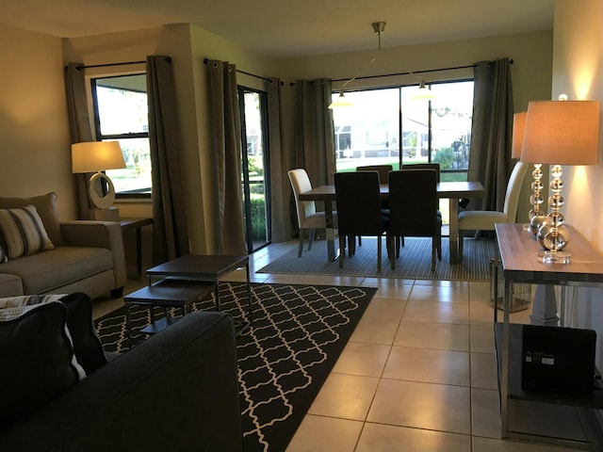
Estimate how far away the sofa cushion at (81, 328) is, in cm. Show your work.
Edges: (73, 292), (95, 371)
True size ≈ 22.1 cm
Size in pixels = √((95 − 73)² + (371 − 292)²) = 82 px
Focal length ≈ 490 px
Distance = focal length × true size / size in pixels = 490 × 22.1 / 82 = 132.1 cm
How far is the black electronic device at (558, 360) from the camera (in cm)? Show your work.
Edges: (521, 360), (594, 360)
True size ≈ 30.3 cm
Size in pixels = 594 − 521 = 73 px
Distance = focal length × true size / size in pixels = 490 × 30.3 / 73 = 203.4 cm
